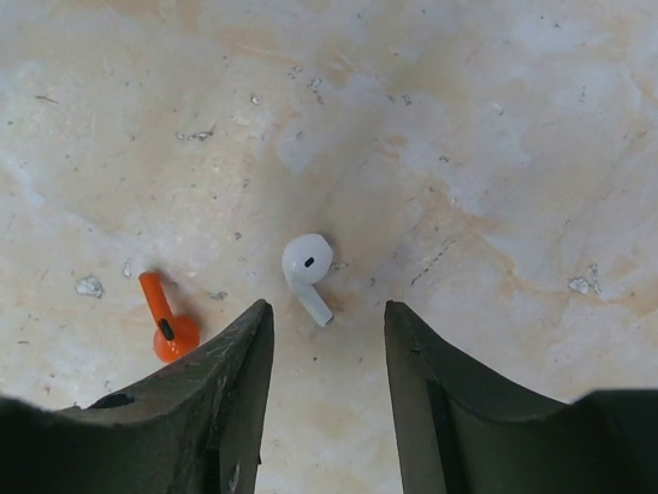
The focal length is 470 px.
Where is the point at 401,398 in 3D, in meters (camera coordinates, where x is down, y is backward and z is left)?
(0.035, -0.109, -0.017)

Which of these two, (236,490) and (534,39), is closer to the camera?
(236,490)

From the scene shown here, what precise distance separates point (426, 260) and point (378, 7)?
8.0cm

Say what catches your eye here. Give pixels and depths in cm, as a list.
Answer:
- white earbud (309, 270): 16.1 cm
- orange-red earbud (165, 327): 15.2 cm

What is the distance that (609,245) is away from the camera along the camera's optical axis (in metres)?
0.159

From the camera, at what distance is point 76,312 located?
0.166 m

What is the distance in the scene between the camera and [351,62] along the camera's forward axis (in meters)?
0.141

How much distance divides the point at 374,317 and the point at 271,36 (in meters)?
0.097

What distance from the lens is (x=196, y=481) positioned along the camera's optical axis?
65 mm

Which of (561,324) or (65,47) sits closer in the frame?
(65,47)

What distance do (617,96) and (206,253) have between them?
0.141 meters

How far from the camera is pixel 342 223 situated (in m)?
0.156

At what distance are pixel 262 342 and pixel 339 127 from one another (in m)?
0.070

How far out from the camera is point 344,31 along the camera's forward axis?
5.44 inches

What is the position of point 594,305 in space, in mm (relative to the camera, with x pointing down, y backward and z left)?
(21, -165, -96)

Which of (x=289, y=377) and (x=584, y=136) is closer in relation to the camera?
(x=584, y=136)

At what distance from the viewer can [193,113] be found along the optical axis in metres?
0.145

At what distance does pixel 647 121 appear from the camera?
14.6 centimetres
